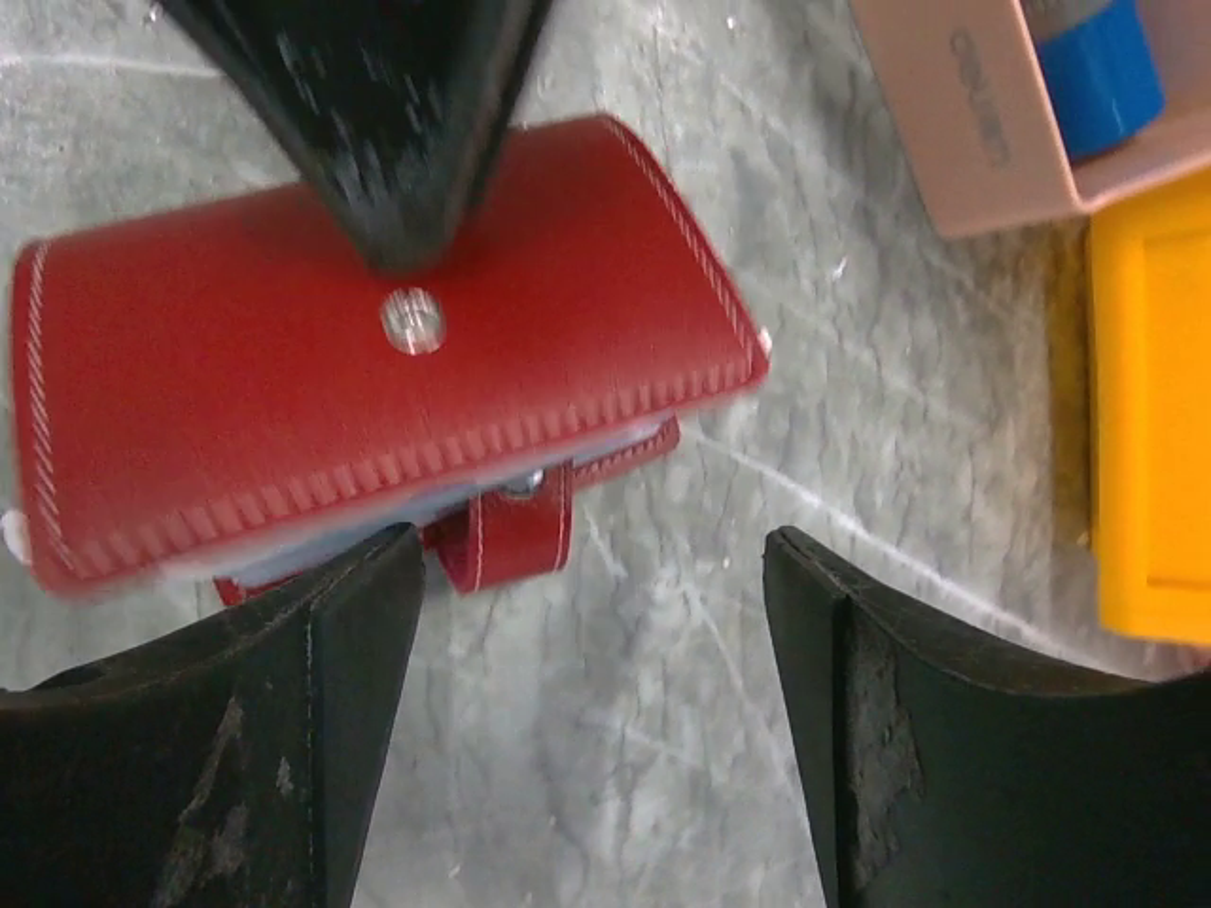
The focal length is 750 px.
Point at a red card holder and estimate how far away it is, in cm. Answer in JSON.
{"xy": [237, 398], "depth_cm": 10.2}
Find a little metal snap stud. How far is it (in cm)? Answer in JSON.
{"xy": [413, 322], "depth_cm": 11.0}
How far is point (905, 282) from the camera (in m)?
0.20
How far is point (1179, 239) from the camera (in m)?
0.17
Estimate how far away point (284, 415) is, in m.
0.10
